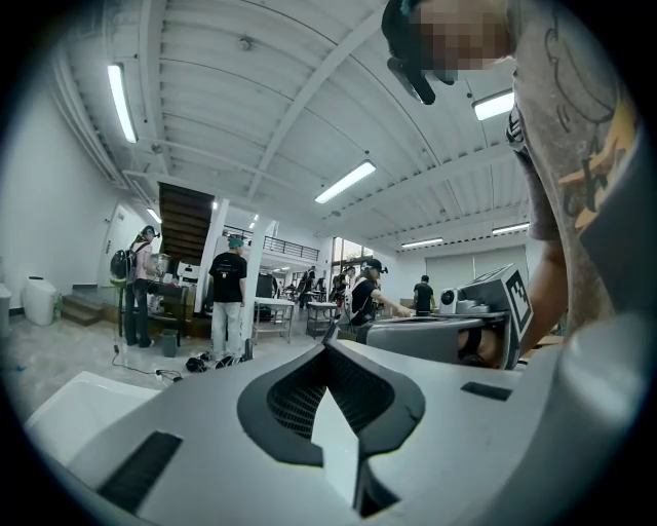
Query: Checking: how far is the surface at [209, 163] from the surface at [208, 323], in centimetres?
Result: 269.4cm
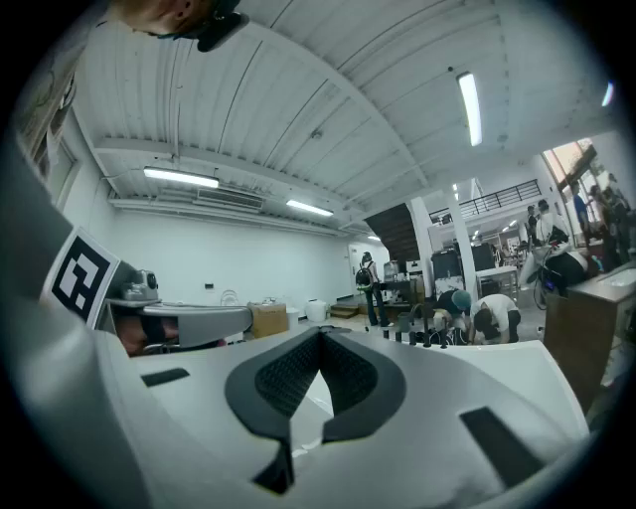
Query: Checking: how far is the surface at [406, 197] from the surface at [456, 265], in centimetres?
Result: 181.3cm
